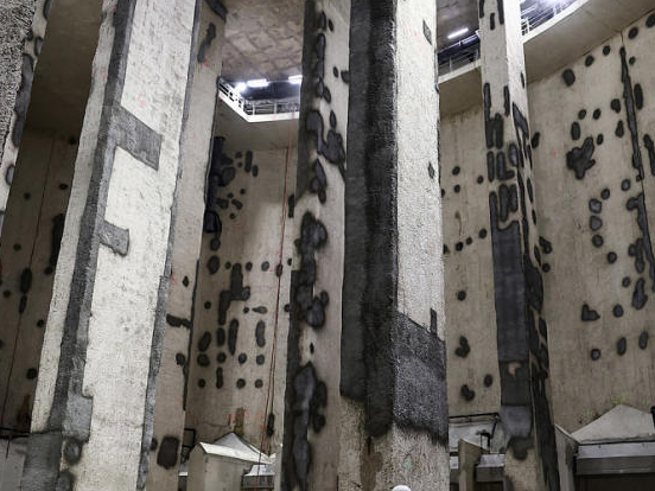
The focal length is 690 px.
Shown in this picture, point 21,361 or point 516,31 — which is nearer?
point 516,31

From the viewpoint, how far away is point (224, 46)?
1670 centimetres

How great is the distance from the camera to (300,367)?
8122mm

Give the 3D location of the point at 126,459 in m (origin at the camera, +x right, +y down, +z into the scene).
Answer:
(-1.92, 2.11, 7.00)

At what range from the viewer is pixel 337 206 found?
30.1ft

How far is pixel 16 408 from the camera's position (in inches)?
596

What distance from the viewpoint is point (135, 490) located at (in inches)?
278

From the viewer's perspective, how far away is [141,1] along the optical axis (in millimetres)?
8093

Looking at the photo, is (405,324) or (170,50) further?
(170,50)

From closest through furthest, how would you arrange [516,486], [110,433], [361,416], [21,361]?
[361,416]
[110,433]
[516,486]
[21,361]

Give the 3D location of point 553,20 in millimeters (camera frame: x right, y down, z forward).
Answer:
(4638, -4573, 13609)

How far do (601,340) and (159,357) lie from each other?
27.8 ft

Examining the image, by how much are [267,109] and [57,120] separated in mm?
4682

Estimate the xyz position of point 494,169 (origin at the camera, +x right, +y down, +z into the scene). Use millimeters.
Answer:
(2424, -1094, 9653)

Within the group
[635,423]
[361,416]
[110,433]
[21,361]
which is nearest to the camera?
[361,416]

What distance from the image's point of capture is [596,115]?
13.7 m

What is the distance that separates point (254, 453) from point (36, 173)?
8.08 metres

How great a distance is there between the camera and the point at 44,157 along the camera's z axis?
55.4 ft

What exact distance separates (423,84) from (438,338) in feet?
8.20

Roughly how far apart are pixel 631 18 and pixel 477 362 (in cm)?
771

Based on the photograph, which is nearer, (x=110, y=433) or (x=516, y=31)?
(x=110, y=433)

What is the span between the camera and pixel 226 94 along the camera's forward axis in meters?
16.9

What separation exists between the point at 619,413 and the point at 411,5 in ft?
26.7
